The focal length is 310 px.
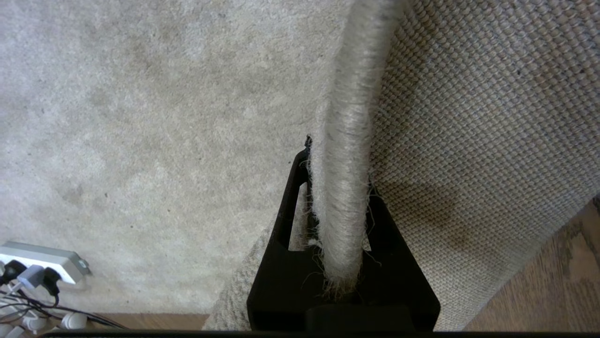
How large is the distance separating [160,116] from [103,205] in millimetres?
197

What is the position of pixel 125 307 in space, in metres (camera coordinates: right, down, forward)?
(-0.345, 0.258, 0.582)

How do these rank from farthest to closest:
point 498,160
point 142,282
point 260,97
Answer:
point 142,282, point 260,97, point 498,160

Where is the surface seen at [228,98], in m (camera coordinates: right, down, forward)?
(-0.066, -0.065, 0.267)

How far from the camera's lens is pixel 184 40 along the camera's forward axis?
24.8 cm

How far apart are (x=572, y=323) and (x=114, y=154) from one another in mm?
542

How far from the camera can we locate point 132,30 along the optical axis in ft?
0.837

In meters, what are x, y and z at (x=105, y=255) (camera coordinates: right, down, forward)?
(-0.321, 0.133, 0.487)

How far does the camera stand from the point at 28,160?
1.295 ft

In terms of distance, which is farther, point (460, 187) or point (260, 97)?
point (260, 97)

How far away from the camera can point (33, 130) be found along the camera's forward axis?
36.0 centimetres

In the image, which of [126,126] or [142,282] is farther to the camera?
[142,282]

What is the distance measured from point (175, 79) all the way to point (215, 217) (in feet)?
0.534

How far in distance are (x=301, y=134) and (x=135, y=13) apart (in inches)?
6.59

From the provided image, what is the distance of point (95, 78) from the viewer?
0.292 metres

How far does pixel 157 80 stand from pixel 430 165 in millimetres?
248

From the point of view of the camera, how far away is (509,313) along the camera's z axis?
1.153ft

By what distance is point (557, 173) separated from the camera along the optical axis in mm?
133

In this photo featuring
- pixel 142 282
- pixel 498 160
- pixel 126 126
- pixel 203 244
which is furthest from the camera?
pixel 142 282

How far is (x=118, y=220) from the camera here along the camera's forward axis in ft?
1.375

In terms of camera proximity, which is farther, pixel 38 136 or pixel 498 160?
pixel 38 136

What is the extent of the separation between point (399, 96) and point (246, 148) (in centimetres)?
19.3

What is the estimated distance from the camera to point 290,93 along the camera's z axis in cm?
24.9
